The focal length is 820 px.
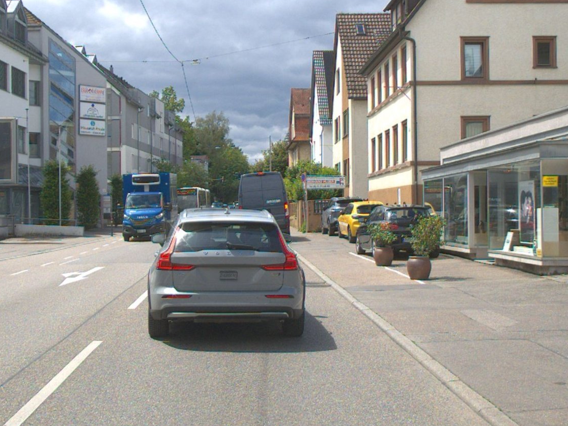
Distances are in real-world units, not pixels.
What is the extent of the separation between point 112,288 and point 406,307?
5900mm

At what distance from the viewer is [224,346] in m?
9.09

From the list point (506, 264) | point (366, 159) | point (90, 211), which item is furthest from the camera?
point (90, 211)

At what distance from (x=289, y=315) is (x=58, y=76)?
48249 mm

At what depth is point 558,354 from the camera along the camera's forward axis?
8.32m

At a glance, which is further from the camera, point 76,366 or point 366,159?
point 366,159

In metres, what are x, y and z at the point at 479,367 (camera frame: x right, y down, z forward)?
(1.84, 1.38, 7.82)

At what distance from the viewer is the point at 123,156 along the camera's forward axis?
7762 cm

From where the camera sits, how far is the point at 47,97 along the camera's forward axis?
173 ft

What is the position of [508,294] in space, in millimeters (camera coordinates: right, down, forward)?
(3662, 1274, 13596)

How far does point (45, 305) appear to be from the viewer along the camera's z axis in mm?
12816

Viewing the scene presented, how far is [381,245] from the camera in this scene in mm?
20584

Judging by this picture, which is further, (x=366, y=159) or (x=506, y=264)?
(x=366, y=159)

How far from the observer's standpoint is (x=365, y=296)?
1401 centimetres

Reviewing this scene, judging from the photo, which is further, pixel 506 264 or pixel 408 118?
pixel 408 118

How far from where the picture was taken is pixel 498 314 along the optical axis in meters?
11.2

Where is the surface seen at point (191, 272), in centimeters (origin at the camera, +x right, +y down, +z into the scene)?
(-100, 61, 884)

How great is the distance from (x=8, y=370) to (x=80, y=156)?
1904 inches

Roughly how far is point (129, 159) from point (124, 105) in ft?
16.2

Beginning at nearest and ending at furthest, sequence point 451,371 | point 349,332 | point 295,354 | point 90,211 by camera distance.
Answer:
1. point 451,371
2. point 295,354
3. point 349,332
4. point 90,211

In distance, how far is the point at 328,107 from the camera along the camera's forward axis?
208ft

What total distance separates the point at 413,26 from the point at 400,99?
327cm

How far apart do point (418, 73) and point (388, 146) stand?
593 centimetres
